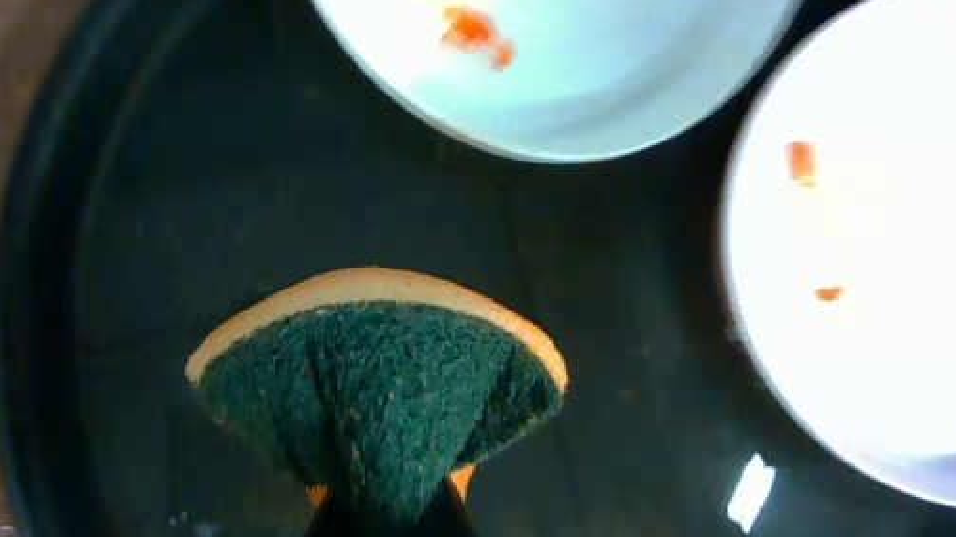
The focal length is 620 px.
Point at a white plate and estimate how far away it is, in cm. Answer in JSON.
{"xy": [882, 362], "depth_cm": 23.8}
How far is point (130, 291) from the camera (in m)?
0.194
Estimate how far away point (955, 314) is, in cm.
24.2
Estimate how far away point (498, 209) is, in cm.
22.3
